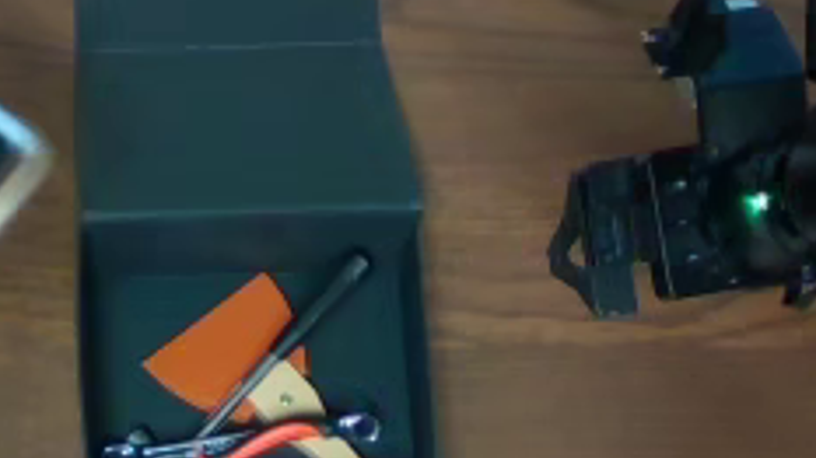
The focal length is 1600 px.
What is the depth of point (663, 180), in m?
0.69
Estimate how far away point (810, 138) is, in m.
0.63
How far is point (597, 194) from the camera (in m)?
0.71
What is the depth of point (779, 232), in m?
0.66
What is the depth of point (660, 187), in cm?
69.1
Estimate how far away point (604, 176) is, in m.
0.71
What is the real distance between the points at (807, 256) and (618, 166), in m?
0.09
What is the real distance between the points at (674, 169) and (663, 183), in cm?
0.8
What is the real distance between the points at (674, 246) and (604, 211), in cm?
3.5
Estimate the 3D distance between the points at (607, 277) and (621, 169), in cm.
4.8
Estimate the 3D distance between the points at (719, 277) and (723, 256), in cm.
0.9
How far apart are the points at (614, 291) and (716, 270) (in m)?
0.04
